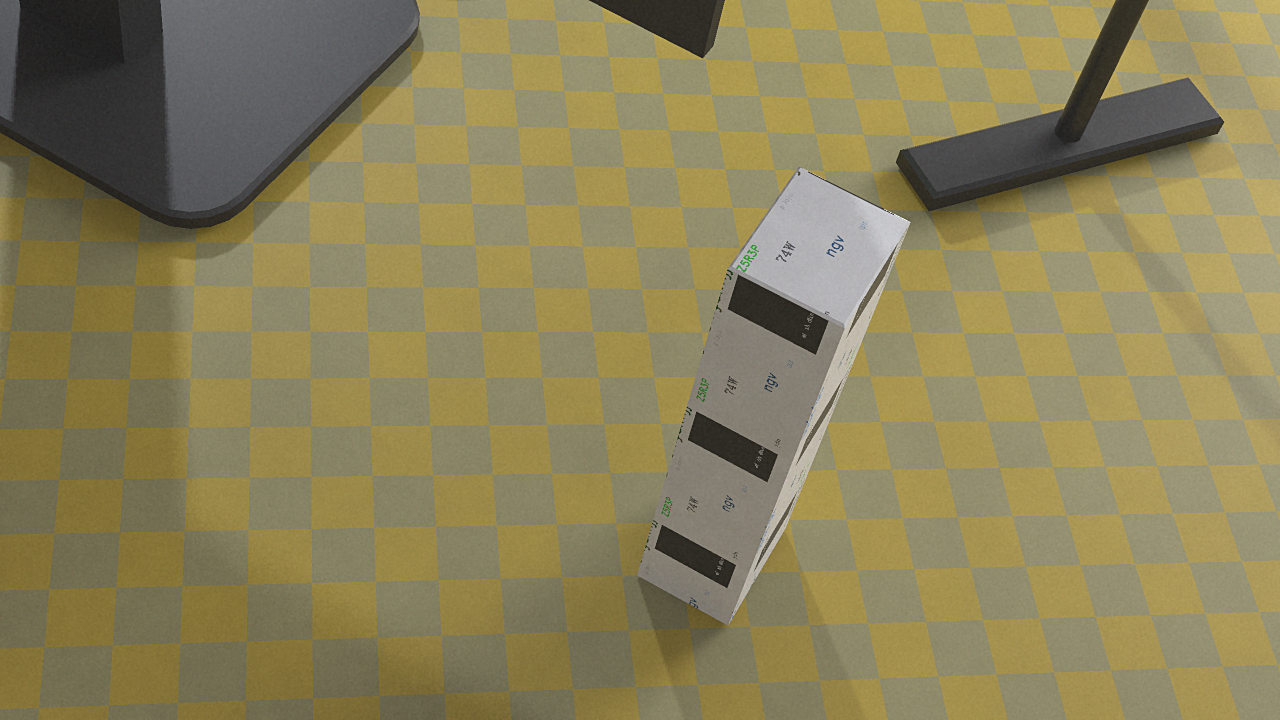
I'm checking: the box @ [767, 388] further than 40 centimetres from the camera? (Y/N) Y
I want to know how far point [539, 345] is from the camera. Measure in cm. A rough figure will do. 72 centimetres
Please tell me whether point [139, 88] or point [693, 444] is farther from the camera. point [139, 88]
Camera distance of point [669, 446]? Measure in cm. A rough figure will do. 71 centimetres
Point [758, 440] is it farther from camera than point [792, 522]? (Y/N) N
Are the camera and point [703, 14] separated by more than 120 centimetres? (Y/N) N
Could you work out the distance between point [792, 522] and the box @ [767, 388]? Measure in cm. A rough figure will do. 15 centimetres
